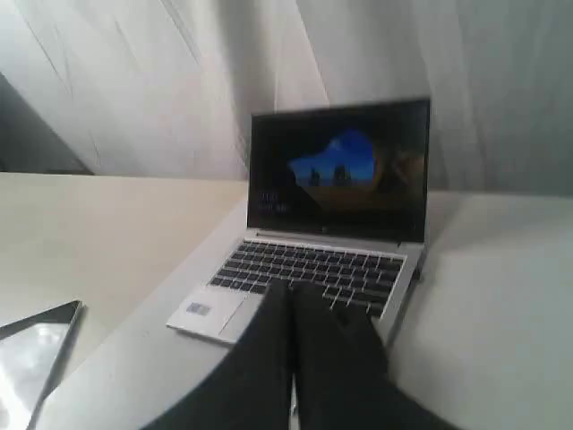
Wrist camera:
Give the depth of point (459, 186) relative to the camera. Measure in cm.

83.7 cm.

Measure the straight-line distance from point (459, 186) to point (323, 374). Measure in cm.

83.0 cm.

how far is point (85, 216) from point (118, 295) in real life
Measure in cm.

40.5 cm.

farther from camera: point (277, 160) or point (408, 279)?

Point (277, 160).

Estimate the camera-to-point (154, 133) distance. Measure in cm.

128.4 cm.

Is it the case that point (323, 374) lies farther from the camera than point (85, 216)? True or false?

False.

